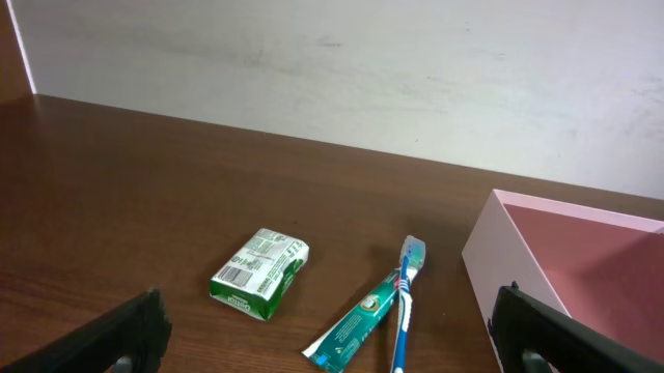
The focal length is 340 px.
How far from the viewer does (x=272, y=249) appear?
1.024ft

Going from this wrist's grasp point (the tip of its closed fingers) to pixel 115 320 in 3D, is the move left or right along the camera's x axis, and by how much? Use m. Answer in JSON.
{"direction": "left", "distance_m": 0.047}

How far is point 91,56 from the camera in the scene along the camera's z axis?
569 mm

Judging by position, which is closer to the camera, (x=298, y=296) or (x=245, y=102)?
(x=298, y=296)

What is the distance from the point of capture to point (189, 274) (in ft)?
1.020

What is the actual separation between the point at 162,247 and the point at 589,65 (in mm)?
667

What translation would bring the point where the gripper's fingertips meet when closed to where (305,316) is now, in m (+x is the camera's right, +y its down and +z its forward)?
(-0.023, 0.079, 0.197)

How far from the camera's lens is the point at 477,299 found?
1.105ft

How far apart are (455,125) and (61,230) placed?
0.577 metres

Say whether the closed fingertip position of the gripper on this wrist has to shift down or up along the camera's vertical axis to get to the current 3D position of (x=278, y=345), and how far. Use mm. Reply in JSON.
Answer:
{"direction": "down", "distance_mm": 91}

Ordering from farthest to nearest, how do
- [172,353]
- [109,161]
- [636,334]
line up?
[109,161] → [636,334] → [172,353]

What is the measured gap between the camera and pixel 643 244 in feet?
1.179

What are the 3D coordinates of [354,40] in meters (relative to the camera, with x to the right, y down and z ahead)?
(0.035, -0.234, 0.536)

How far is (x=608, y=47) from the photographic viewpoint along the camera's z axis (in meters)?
0.520

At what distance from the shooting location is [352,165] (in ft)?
1.846

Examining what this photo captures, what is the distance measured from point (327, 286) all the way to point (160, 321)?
24.4 cm

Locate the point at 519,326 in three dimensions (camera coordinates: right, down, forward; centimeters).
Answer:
(4.6, 3.5, 8.3)

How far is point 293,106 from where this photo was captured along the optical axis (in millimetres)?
596

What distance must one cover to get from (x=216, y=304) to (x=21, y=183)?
11.54 inches

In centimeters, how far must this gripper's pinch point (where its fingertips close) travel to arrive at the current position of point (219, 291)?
20.9

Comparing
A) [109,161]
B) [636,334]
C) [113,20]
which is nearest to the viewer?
[636,334]

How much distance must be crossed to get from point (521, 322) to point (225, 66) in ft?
1.923

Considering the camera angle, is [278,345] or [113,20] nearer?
[278,345]

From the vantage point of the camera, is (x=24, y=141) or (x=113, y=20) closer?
(x=24, y=141)

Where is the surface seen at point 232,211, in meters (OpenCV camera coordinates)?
(-0.119, 0.029, 0.402)

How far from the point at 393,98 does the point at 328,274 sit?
1.172 feet

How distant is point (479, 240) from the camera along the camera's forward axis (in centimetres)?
36.0
